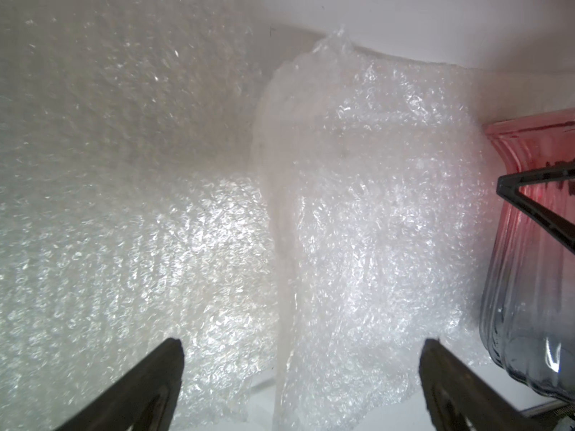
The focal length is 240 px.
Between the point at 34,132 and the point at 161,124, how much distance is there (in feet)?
0.218

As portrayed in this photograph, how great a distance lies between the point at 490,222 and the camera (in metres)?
0.242

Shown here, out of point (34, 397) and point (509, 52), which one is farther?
point (509, 52)

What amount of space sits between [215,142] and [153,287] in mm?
108

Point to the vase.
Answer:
[555,298]

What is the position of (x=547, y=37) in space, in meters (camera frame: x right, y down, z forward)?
(0.254, -0.162, 0.218)

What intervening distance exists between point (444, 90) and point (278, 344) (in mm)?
257

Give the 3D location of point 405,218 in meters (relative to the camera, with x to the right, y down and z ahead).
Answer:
(0.109, 0.002, 0.216)

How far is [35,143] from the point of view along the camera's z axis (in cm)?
14.9

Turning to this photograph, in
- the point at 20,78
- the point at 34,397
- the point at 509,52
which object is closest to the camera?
the point at 20,78

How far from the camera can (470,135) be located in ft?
0.714

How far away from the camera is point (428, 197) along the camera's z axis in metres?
0.218

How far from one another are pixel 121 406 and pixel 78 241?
0.136m

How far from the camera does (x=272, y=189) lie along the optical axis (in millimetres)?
188

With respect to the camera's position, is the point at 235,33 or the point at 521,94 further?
the point at 521,94

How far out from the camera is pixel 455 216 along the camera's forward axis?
0.229 m

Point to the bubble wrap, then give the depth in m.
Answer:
[350,205], 0.202 m

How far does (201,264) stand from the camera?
187 millimetres

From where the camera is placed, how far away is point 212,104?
16.9 centimetres
